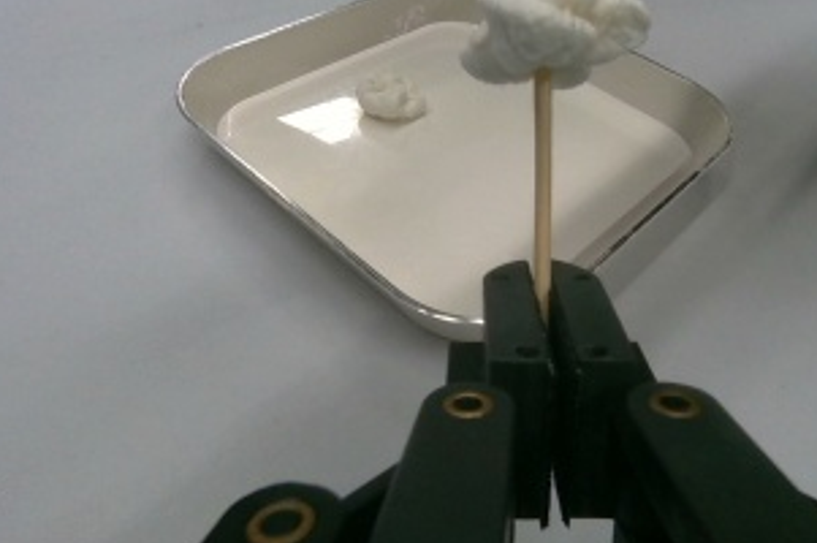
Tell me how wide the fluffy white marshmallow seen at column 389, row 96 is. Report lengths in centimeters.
2.3cm

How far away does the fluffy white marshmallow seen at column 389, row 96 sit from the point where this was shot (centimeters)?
20.9cm

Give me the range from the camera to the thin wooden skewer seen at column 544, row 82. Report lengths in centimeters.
10.2cm

